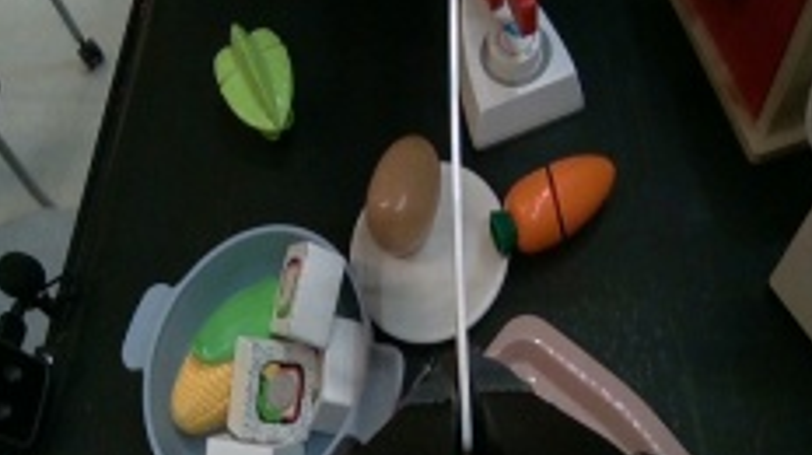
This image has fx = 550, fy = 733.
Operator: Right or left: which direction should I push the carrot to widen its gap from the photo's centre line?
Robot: right
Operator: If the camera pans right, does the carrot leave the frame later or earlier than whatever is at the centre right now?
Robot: later
